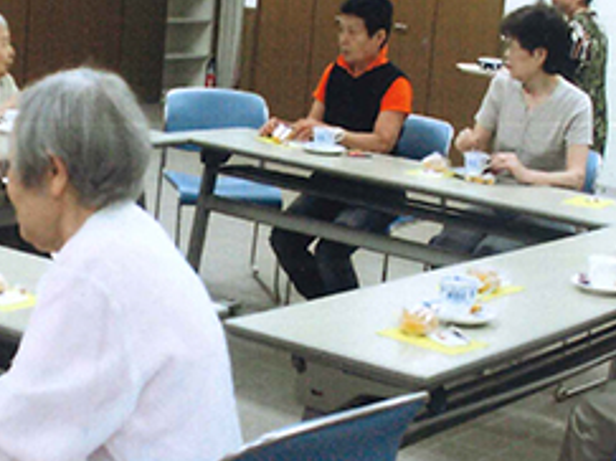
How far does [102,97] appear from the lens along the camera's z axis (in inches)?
84.5

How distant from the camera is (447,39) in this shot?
32.2 ft

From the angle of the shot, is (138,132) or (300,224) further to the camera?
(300,224)

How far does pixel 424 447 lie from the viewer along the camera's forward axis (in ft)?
14.6

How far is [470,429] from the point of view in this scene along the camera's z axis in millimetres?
4654

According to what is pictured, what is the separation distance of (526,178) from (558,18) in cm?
59

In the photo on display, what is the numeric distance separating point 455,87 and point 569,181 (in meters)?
4.93

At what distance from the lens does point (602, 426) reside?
3.20 metres

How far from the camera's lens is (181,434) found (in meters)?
2.08

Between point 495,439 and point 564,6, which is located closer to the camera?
point 495,439

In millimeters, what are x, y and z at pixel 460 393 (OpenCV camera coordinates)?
(343, 370, 3157)

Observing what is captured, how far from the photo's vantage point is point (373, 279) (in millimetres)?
6642

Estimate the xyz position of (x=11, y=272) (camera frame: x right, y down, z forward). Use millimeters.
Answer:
(-690, 97, 3189)

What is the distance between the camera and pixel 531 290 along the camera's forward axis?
3464 millimetres

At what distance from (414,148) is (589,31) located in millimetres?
1278

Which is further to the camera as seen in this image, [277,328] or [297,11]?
[297,11]

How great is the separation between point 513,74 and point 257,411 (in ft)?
5.20

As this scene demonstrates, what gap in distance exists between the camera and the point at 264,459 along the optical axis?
1.98 metres

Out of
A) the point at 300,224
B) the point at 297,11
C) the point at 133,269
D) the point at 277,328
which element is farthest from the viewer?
the point at 297,11

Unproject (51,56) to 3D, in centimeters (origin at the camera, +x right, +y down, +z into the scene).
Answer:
(-206, -140, 1100)

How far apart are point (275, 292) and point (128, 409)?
4105mm

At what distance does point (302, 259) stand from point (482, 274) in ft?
7.49

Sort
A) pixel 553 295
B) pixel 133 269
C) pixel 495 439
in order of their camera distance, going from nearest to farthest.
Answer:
pixel 133 269 < pixel 553 295 < pixel 495 439
